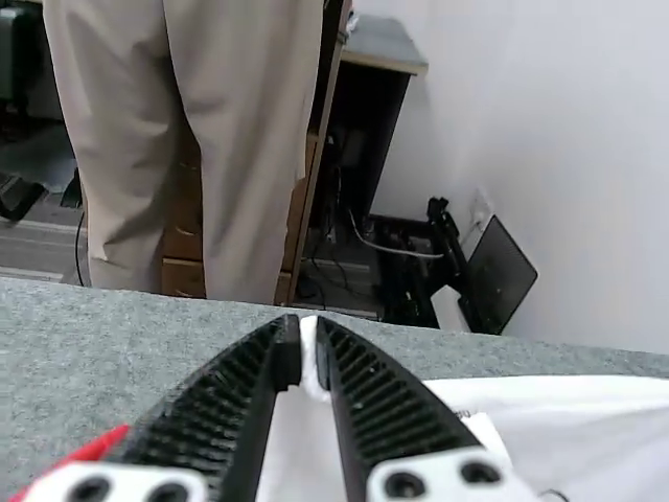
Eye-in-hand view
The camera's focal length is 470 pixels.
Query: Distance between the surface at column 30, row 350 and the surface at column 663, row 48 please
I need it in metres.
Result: 0.863 m.
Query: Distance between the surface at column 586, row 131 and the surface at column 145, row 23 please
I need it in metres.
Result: 0.720 m.
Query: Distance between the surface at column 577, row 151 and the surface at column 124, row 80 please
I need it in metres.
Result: 0.749 m.
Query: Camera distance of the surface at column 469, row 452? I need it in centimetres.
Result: 7.7 cm.
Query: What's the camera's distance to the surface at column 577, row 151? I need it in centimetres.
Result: 84.8 cm.
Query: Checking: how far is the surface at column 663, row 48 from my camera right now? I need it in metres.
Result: 0.679 m.
